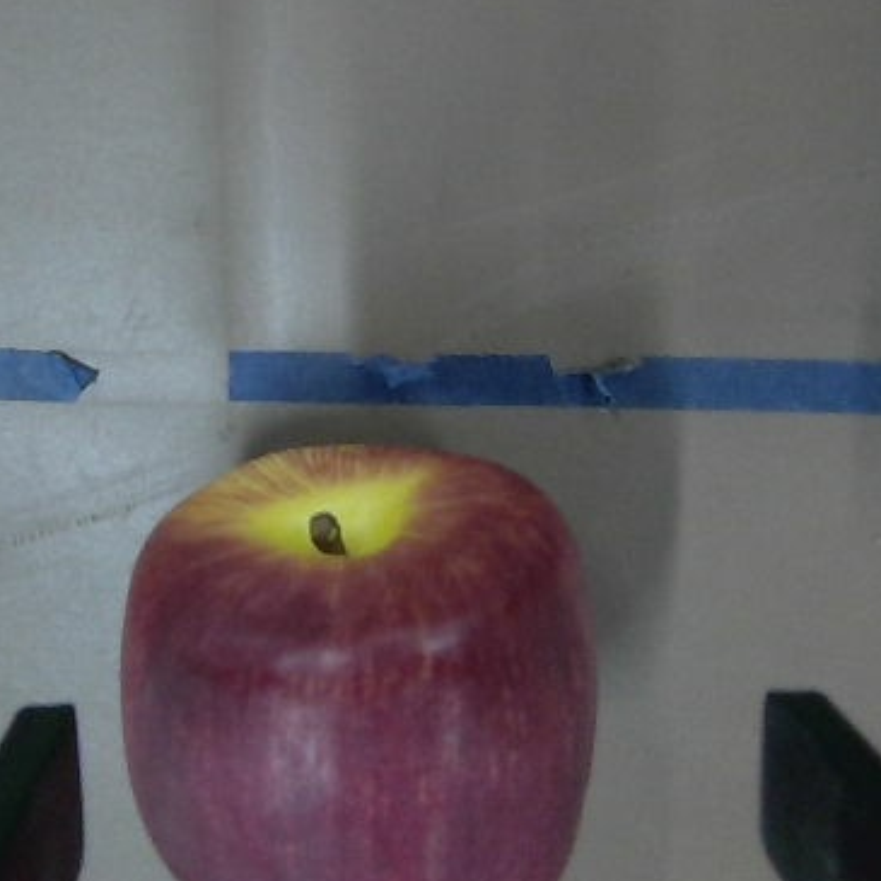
lateral/vertical alignment correction for the apple
Roughly is fine.
You'd go 0.01 metres left and 0.02 metres up.
